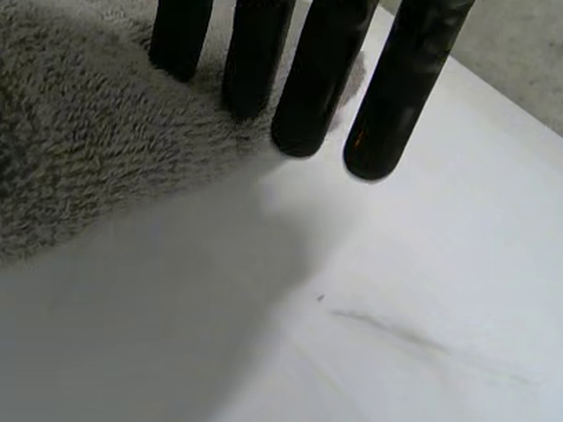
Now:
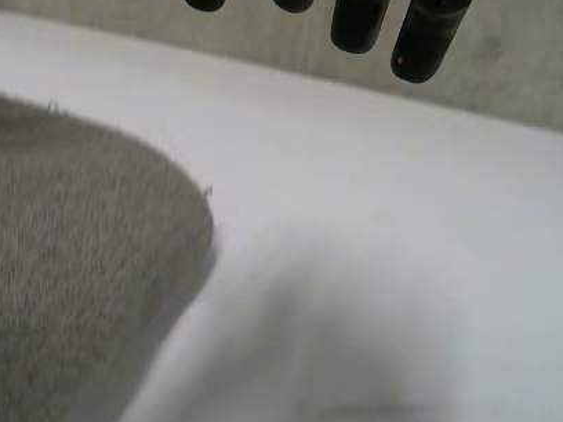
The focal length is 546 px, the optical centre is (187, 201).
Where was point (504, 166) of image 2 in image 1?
[541, 162]
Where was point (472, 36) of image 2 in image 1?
[559, 24]
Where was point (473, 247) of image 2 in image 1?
[508, 219]
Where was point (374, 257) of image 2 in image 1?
[412, 184]
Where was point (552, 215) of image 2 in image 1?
out of view
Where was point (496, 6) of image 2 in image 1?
out of view
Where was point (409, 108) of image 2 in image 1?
[461, 72]
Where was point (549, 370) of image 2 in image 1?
out of view
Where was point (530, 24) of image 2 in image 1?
out of view
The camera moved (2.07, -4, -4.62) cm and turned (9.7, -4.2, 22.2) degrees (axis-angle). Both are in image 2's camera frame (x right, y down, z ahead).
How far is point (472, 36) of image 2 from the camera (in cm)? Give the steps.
Same point in image 1: (559, 24)
Lens distortion: too large to triangulate
Estimated depth ≈ 58.2 cm
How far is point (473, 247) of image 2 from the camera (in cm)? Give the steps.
Same point in image 1: (508, 219)
Lens distortion: small
Corrected for the turn = (508, 219) rotated by (-9.7, 4.2, -22.2) degrees = (564, 176)
Disparity in x = 564 - 473 = 91 px
Pixels from centre = 564 - 187 = 377 px
Depth = (focal length * move right - pixels from centre * move ahead) / disparity = (546 * 2.07 - 377 * (-4.62)) / 91 = (1130.22 - (-1741.74)) / 91 = 2871.96 / 91 = 31.6 cm
